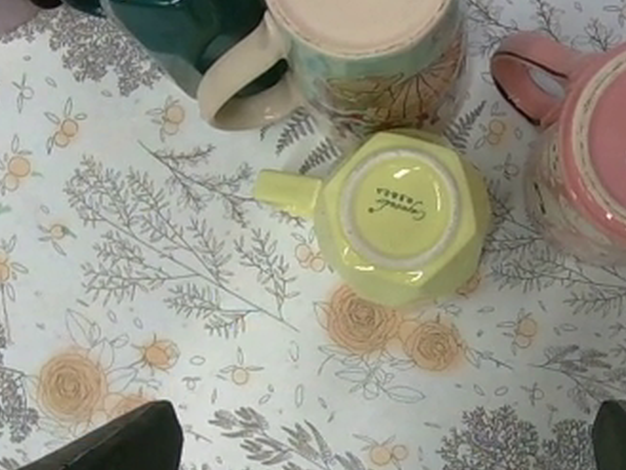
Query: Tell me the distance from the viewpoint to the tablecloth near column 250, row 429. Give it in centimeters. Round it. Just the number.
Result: 41
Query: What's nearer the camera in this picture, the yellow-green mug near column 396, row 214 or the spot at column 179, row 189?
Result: yellow-green mug near column 396, row 214
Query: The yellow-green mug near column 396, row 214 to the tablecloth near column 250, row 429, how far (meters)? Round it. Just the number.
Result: 0.18
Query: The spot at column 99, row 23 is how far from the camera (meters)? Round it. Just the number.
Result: 0.45
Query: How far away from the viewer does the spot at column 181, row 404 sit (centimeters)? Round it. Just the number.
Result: 42
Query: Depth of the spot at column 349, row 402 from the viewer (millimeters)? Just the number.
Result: 405
